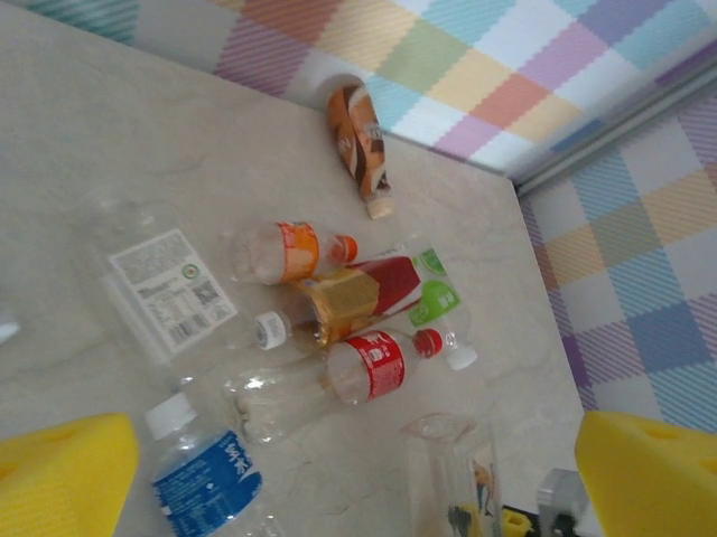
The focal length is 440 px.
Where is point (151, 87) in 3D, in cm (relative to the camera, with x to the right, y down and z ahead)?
(-20.6, -18.8, 44.9)

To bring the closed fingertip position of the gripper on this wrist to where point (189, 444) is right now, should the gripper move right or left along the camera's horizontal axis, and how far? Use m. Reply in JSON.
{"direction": "left", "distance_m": 0.113}

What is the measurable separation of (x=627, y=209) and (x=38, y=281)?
0.79m

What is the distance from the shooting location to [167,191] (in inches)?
16.32

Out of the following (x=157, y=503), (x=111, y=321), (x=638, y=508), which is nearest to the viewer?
(x=638, y=508)

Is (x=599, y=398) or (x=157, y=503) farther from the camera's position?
(x=599, y=398)

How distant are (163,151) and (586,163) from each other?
686 millimetres

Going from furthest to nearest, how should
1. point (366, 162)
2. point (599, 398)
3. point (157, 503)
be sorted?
point (599, 398)
point (366, 162)
point (157, 503)

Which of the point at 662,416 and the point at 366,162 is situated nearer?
the point at 366,162

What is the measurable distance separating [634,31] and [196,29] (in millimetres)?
533

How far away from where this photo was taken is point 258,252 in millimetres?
379

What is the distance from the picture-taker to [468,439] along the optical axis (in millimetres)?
312

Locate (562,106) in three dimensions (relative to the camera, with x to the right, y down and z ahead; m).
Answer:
(0.323, -0.250, 0.668)

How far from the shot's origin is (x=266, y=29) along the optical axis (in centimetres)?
47.2

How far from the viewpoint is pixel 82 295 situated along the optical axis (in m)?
0.34

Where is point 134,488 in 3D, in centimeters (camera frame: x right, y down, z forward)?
(-15.5, 15.6, 31.0)

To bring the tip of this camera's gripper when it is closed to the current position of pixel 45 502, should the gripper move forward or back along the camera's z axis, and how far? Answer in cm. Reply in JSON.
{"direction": "back", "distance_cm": 2.6}

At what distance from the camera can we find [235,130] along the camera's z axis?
1.609 feet

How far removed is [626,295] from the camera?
2.295ft

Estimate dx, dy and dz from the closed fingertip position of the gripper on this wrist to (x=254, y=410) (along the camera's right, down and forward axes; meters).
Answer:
(-0.074, 0.070, 0.238)

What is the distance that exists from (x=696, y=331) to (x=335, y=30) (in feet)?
2.08

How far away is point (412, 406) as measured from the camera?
0.48 metres

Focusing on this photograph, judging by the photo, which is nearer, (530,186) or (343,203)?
(343,203)

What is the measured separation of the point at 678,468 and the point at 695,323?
711 mm

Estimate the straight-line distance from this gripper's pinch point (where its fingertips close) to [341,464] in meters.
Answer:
0.35

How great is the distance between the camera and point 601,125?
72.1 cm

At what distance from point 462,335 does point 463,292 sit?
0.12 meters
